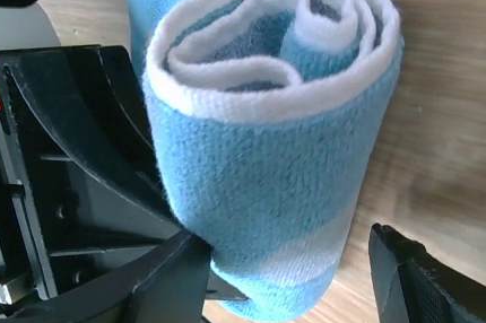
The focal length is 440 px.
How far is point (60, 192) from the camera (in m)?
0.178
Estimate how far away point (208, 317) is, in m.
0.414
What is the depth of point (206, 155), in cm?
9.8
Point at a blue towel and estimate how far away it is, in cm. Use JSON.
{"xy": [242, 113], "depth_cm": 9.0}
